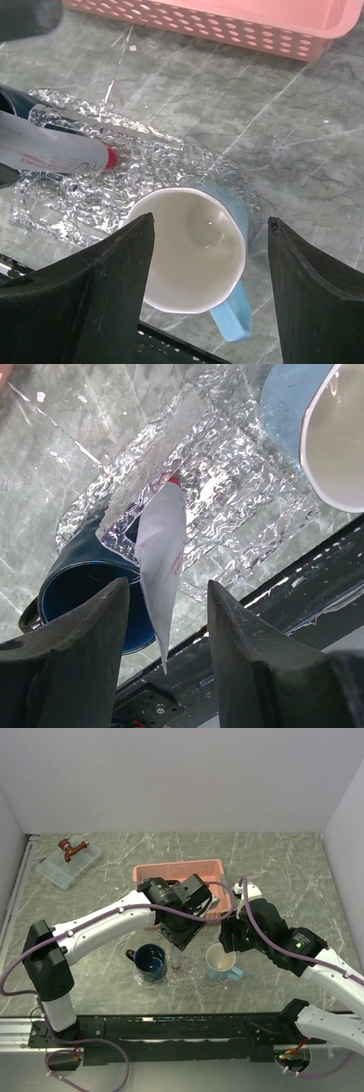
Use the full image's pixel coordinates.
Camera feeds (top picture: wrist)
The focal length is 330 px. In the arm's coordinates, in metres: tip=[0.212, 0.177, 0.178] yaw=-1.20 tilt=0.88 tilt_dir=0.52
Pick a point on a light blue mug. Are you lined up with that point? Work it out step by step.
Light blue mug: pixel (194, 249)
Where the gripper would land if lowered vertically: (227, 210)
Offset right in the picture ≈ -0.051 m
Offset up in the picture ≈ -0.050 m
Picture right, in the arm's axes = (cos(yaw), sin(yaw)) = (cos(-1.20), sin(-1.20)) = (0.362, -0.932)
Picture up, in the arm's axes = (-sin(yaw), cos(yaw)) = (0.932, 0.362)
Move = offset right · picture right + offset up · picture up = -0.051 · (0.362, -0.932) + (-0.050) · (0.932, 0.362) = (-0.065, 0.029) m
New position = tip + move = (0.212, 0.177) + (-0.065, 0.029) = (0.147, 0.206) m
Distance to move = √((-0.065)² + 0.029²) = 0.071 m
Lined up (within 0.02 m)? 0.071 ≥ 0.02, so no
